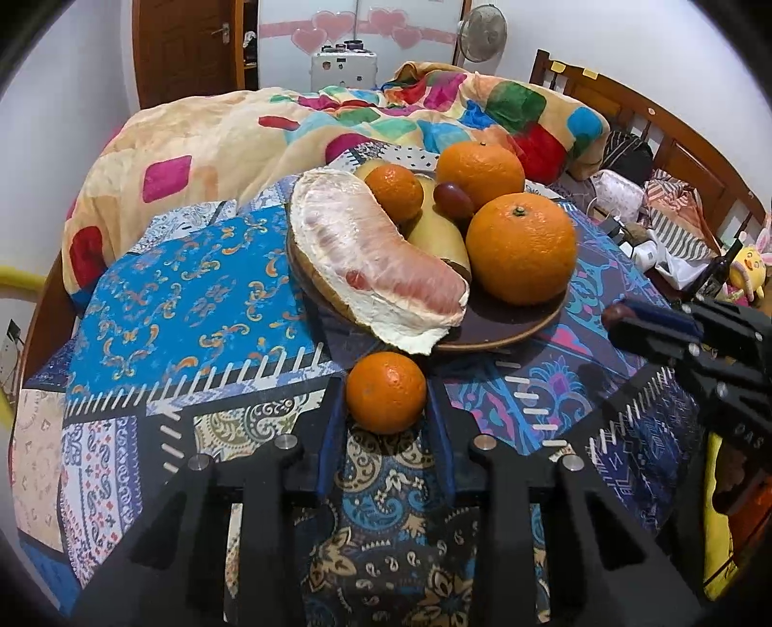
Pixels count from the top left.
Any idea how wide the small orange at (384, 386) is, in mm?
31 millimeters
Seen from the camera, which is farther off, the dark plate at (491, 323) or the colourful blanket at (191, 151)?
the colourful blanket
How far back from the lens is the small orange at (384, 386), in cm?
10.7 centimeters
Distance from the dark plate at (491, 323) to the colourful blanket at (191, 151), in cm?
51.0 centimeters
